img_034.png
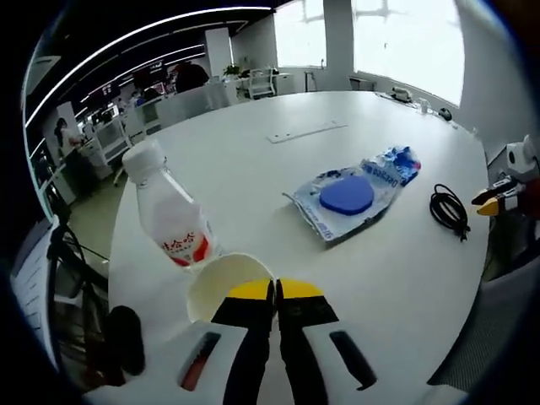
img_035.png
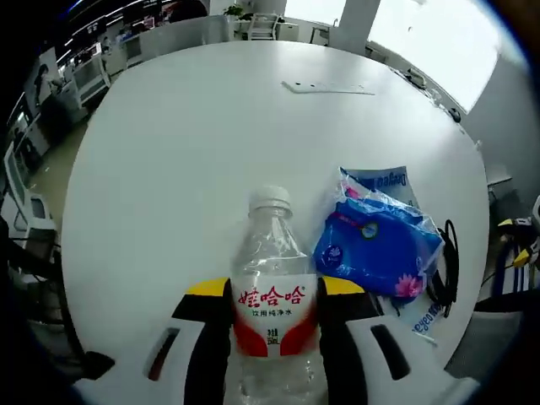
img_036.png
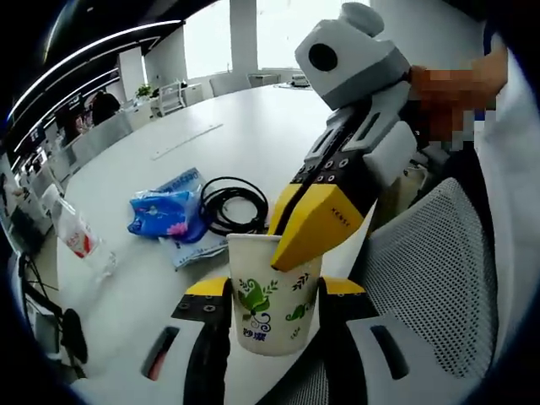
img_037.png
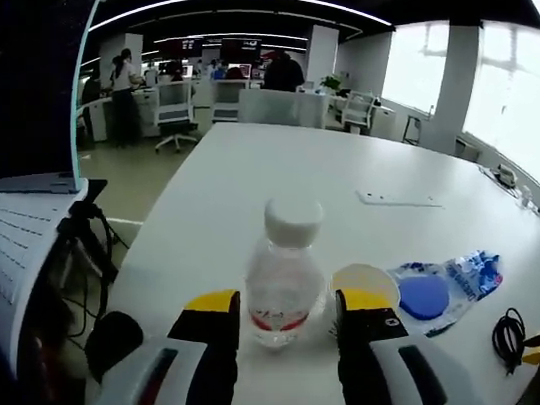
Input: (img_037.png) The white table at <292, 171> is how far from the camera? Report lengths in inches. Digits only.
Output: 20.9
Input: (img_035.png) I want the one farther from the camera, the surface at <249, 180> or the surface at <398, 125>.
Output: surface at <398, 125>
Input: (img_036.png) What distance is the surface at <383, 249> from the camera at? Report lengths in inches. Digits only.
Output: 7.9
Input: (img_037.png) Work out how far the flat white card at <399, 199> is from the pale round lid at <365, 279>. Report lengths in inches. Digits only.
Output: 14.6
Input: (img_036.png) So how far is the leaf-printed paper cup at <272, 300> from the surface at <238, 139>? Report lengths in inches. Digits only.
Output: 19.0
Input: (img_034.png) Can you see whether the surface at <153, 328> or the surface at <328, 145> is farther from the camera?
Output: surface at <328, 145>
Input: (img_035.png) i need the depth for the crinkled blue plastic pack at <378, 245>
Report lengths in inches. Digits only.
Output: 5.2
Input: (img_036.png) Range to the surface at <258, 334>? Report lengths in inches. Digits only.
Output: 3.3
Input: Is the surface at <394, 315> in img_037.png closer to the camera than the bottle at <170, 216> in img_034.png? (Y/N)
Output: Y
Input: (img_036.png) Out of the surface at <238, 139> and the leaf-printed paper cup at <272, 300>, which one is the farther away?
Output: surface at <238, 139>
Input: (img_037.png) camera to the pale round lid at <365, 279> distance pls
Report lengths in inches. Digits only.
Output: 7.3
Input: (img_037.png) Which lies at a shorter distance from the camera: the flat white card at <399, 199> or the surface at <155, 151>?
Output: flat white card at <399, 199>
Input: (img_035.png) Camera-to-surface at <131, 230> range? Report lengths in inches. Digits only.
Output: 5.2
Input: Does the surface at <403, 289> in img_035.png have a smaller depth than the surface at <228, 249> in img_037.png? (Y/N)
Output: Y
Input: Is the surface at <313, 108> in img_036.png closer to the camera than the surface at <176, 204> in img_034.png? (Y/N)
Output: N
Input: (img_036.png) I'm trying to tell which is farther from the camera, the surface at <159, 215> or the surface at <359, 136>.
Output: surface at <159, 215>
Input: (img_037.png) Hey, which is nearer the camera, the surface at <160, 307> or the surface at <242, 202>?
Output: surface at <160, 307>
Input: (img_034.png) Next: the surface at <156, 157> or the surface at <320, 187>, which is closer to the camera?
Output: surface at <156, 157>
